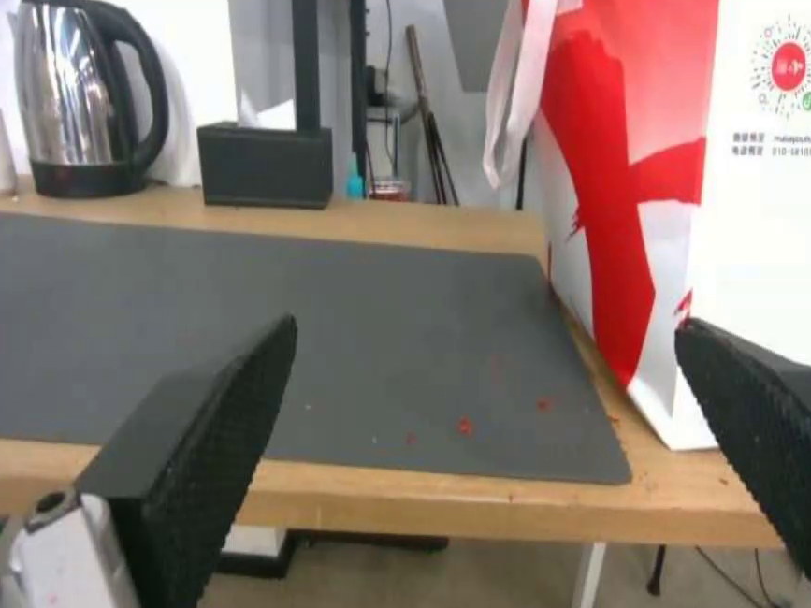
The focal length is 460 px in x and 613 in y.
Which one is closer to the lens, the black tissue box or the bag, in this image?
The bag.
